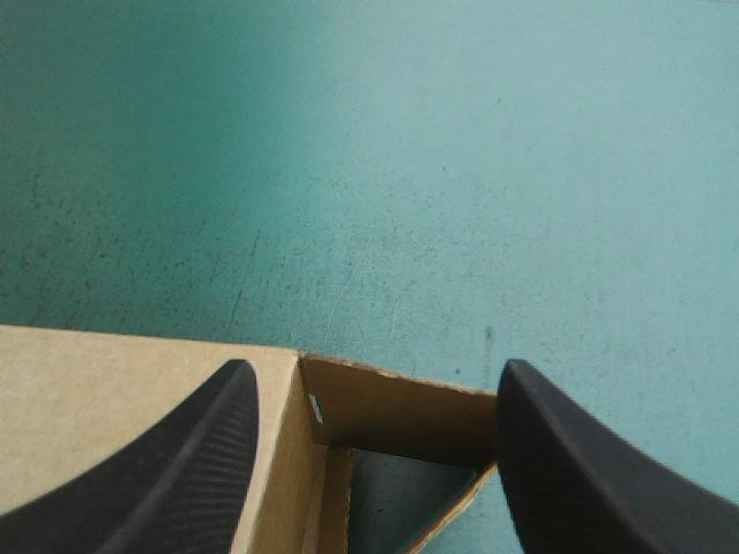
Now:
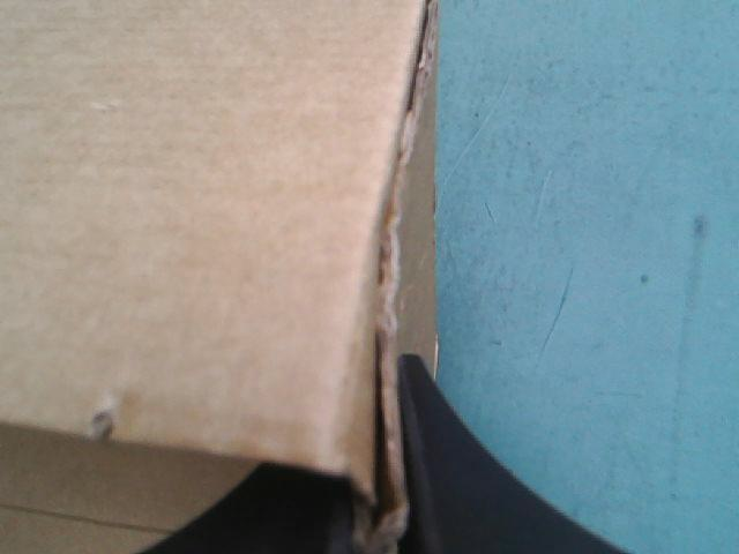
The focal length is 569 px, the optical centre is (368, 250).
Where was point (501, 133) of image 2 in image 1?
[366, 276]
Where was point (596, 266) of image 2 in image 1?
[429, 363]
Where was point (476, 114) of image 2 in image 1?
[349, 263]
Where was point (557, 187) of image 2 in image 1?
[403, 312]
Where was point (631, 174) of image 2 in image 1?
[447, 301]
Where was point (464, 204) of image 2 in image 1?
[344, 327]
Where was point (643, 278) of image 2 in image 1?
[457, 371]
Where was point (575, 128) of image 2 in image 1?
[412, 271]
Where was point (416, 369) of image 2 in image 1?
on the gripper
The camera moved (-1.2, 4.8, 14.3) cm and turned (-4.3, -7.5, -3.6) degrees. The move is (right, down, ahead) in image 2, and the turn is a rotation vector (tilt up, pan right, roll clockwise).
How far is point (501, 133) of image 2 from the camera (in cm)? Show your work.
Same point in image 1: (366, 276)
Lens distortion: small
Corrected for the turn = (366, 276) rotated by (4.3, 7.5, 3.6) degrees = (441, 235)
Parallax in y = 235 - 133 = 102 px
Pixels from centre = 235 - 250 = -15 px
Depth = (focal length * move down - pixels from centre * move ahead) / parallax = (569 * 4.8 - (-15) * 14.3) / 102 = (2731.2 - (-214.5)) / 102 = 2945.7 / 102 = 28.9 cm
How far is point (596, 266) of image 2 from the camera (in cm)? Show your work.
Same point in image 1: (429, 363)
Lens distortion: small
Corrected for the turn = (429, 363) rotated by (4.3, 7.5, 3.6) degrees = (499, 327)
Parallax in x = 499 - 596 = -97 px
Pixels from centre = 499 - 368 = 131 px
Depth = (focal length * move right - pixels from centre * move ahead) / parallax = (569 * (-1.2) - 131 * 14.3) / (-97) = (-682.8 - 1873.3) / (-97) = -2556.1 / (-97) = 26.4 cm
